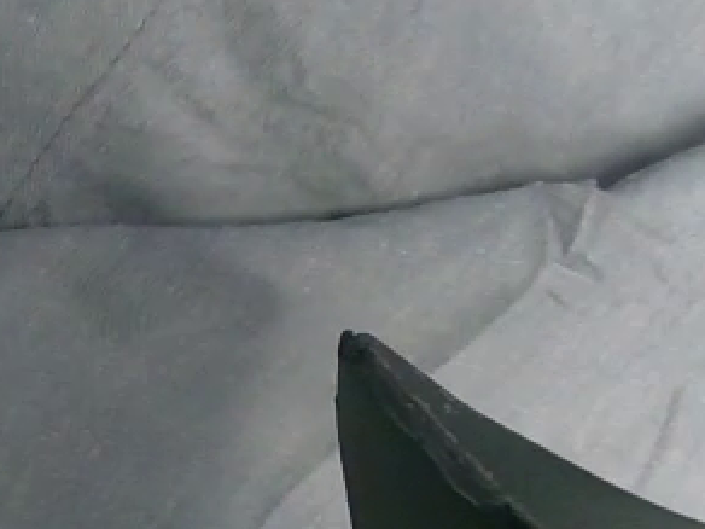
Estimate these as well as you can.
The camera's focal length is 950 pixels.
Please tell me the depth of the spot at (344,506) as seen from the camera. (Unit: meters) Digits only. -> 0.234
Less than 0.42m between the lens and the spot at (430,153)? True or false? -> true
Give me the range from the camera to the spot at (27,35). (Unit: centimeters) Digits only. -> 15.4
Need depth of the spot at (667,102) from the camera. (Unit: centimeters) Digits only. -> 24.1
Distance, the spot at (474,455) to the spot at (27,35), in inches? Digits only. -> 4.1
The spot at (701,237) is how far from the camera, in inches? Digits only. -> 10.3
